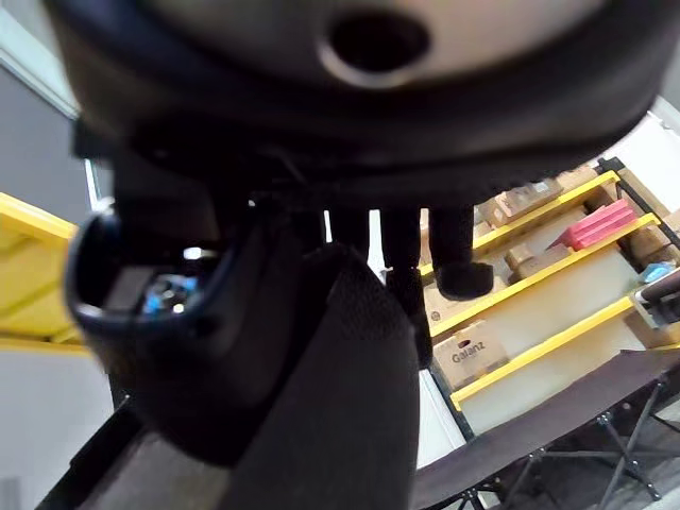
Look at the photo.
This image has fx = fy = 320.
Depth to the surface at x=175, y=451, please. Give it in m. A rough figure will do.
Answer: 0.06m
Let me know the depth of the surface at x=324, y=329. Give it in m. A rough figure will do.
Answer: 0.07m
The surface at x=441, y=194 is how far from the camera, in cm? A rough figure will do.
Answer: 6cm
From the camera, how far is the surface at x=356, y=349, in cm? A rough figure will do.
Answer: 7cm
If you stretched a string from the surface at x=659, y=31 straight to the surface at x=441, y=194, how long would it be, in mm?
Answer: 36mm
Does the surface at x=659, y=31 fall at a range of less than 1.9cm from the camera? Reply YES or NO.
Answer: NO
